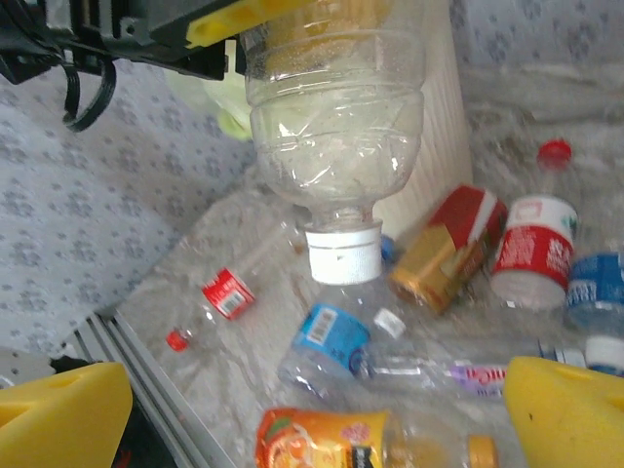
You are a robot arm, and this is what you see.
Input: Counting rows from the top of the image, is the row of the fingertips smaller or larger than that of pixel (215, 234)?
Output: Larger
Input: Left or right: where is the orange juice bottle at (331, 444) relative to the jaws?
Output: Right
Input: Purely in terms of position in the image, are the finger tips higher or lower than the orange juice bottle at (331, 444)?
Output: Higher
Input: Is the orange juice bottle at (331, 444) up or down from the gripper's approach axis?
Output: Down
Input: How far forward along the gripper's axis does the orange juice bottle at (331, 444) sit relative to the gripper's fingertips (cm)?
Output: Around 14.1cm
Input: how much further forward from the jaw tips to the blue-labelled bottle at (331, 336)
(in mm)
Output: Around 224mm
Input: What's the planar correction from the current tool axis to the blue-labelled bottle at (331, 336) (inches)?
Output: 0.7in to the right; 7.0in down
